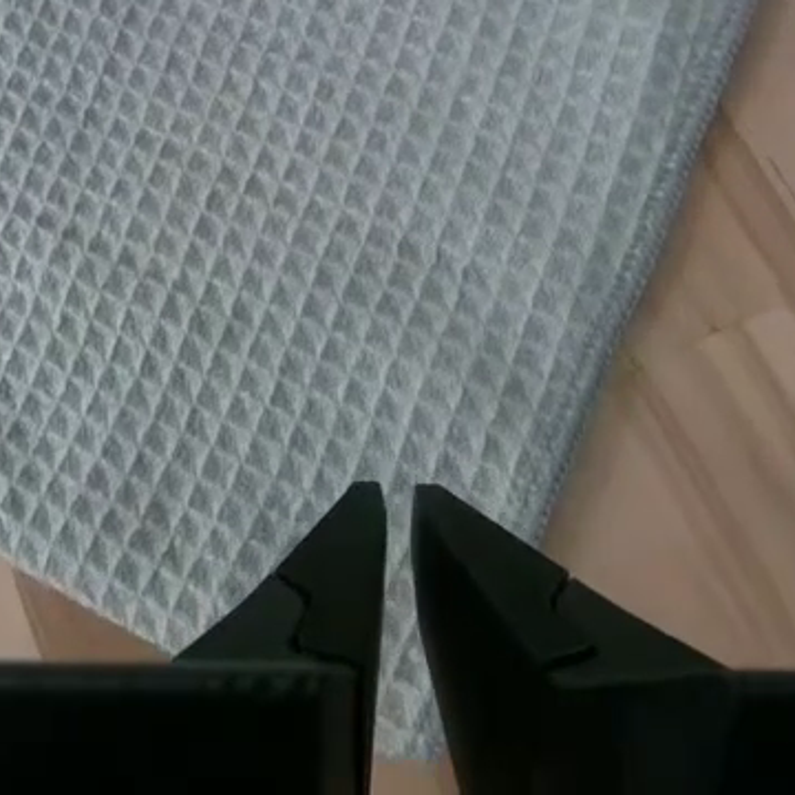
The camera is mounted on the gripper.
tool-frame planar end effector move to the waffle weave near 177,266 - left 5 centimeters, up 3 centimeters
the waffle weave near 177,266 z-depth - 17 centimeters
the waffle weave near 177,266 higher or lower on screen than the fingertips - higher
